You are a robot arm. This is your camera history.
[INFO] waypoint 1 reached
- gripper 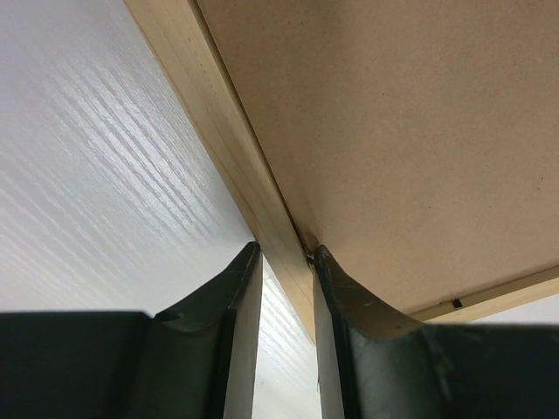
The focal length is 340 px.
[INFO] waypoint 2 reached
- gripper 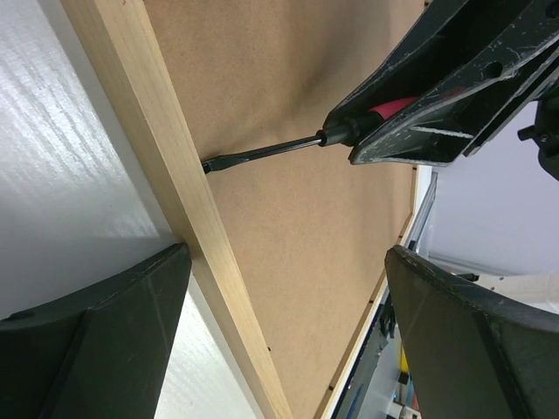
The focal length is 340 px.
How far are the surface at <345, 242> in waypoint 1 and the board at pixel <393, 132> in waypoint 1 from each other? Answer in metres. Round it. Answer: 0.05 meters
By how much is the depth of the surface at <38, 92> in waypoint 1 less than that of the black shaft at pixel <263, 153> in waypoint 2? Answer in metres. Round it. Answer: 0.06 meters
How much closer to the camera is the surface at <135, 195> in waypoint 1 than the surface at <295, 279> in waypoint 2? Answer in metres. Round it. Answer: 0.12 meters
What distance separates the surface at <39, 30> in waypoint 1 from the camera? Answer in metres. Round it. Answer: 0.10 meters
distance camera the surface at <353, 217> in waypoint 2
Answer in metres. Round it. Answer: 0.34 meters
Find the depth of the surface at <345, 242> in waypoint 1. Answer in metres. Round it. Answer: 0.15 meters
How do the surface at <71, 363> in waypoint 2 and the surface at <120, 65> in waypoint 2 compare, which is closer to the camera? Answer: The surface at <71, 363> in waypoint 2
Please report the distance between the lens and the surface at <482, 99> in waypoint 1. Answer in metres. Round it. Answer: 0.12 meters
